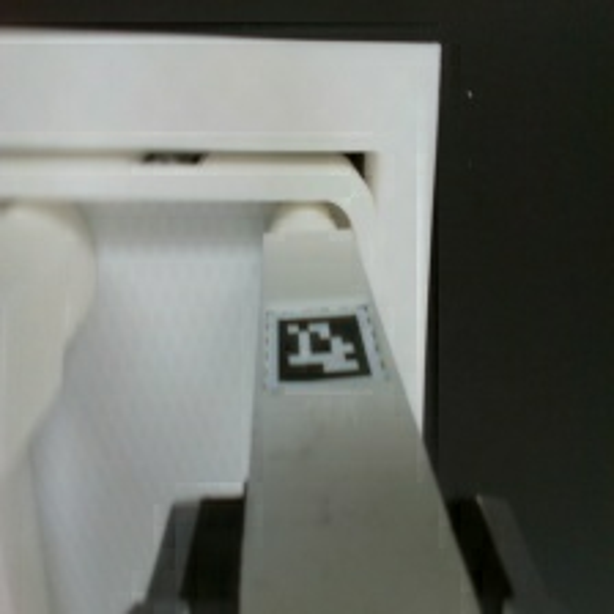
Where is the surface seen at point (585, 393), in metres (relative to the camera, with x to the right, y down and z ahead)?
(0.129, 0.024, 0.205)

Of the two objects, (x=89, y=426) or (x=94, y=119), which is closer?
(x=94, y=119)

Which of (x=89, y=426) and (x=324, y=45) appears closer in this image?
(x=324, y=45)

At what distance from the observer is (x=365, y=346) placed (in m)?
0.10

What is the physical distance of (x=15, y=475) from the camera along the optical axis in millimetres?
191

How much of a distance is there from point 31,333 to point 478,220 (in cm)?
17.1

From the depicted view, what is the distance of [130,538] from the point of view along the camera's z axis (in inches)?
7.94

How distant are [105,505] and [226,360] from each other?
69mm

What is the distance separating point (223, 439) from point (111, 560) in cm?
6.3

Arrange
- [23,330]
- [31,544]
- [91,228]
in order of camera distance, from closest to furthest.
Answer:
[23,330] < [91,228] < [31,544]

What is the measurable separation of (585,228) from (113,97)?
19.3cm

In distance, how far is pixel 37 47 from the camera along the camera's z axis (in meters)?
0.14

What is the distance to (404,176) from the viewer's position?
0.15 m

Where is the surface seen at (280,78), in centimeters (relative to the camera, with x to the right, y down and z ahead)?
(-1.0, -4.3, 14.7)

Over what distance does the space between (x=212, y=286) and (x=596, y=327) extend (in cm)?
17.4

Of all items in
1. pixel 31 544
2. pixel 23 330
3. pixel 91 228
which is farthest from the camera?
pixel 31 544

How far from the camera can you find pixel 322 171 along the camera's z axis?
0.498 feet

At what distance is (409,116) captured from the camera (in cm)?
15.2

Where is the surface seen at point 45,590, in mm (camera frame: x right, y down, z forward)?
(-125, 76, 203)

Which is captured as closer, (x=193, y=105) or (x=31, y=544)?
(x=193, y=105)

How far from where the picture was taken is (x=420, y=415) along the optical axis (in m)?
0.17

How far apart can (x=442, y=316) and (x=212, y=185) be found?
106 millimetres

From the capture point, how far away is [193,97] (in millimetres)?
146
